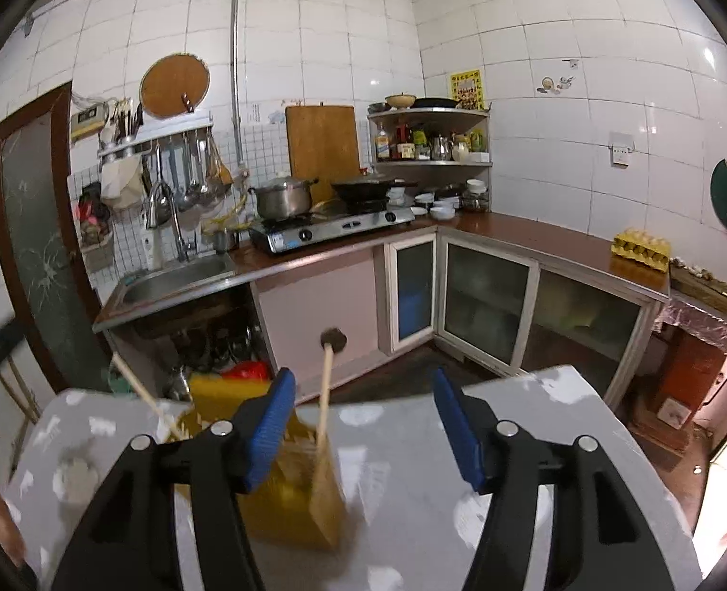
### In this picture, how far from the camera is the point at (426, 83) (centimeters)? Roughly is fine. Don't use digits.
One hundred sixty-nine centimetres.

### What depth would a depth sensor at the camera report for the point at (293, 540) (centimeters)? Roughly is fine. Don't use digits.
Nineteen centimetres.

### What's the extra depth of the point at (255, 207) beyond the point at (284, 232) (centimeters)? Roughly is fine. Don't use digits.
Thirty-six centimetres.

### what depth is the point at (364, 465) at
Report lengths in centimeters. Roughly is fine. Don't use digits.
Thirty-one centimetres.

### Please give distance of the point at (426, 83) from the point at (284, 232). Report lengths in centimeters. Roughly is fine. Don't use digits.
One hundred sixty-five centimetres.

### As seen in the photo, which lies farther from the camera: the point at (234, 251) or the point at (321, 118)?
The point at (321, 118).

